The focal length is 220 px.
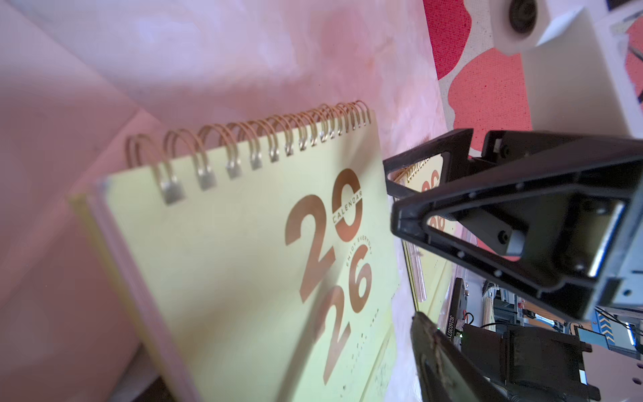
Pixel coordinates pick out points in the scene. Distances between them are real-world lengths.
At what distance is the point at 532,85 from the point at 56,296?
0.628ft

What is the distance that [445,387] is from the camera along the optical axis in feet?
0.233

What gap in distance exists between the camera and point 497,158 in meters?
0.135

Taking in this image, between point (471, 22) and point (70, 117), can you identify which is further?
point (471, 22)

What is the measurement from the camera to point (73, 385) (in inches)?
2.51

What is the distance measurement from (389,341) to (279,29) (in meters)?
0.205

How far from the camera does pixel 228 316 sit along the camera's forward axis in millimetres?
65

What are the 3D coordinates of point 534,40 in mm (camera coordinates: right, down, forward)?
(84, -57, 87)

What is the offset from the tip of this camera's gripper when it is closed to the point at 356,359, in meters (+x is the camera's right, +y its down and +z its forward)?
(0.022, 0.036, 0.031)

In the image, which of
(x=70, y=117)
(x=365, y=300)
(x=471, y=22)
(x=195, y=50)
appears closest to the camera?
(x=70, y=117)

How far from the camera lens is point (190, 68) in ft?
0.282

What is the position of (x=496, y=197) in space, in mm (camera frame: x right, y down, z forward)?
(67, 0, 85)

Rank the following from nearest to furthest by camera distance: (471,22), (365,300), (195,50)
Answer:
(195,50) → (365,300) → (471,22)

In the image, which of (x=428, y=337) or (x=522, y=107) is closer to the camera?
(x=428, y=337)

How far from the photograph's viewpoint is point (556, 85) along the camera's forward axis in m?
0.094

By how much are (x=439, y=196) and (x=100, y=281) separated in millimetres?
119

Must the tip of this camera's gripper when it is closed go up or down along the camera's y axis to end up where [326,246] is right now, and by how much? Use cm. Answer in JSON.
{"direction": "up", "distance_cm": 2.9}

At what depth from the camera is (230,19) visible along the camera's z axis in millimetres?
98

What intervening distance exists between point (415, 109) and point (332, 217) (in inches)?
9.33

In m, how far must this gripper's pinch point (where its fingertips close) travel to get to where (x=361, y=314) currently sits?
0.046

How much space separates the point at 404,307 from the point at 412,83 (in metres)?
0.243

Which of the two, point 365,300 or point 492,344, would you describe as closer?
point 365,300

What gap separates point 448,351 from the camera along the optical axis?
0.232ft

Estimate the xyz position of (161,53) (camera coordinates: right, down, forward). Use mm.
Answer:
(-55, -47, 79)

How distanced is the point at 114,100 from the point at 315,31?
0.385ft

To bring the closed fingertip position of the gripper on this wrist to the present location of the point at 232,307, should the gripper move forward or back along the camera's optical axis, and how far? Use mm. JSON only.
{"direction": "back", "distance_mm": 30}

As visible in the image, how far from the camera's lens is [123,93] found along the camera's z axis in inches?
2.83
